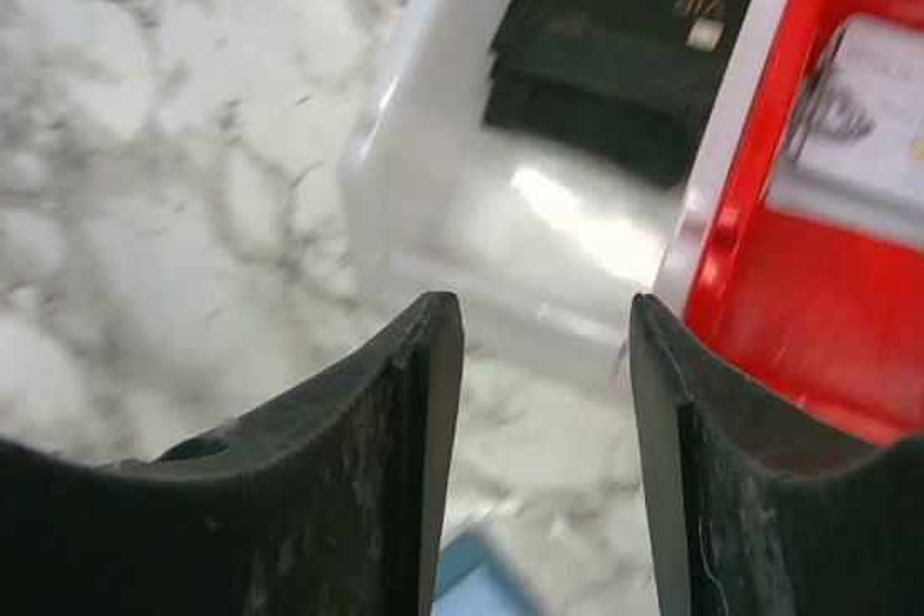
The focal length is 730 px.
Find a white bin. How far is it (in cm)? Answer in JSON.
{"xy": [493, 217], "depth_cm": 30.6}
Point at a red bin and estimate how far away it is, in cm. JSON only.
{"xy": [903, 343], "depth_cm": 27.0}
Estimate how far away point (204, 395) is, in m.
0.311
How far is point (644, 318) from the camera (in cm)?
12.6
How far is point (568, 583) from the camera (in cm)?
27.4
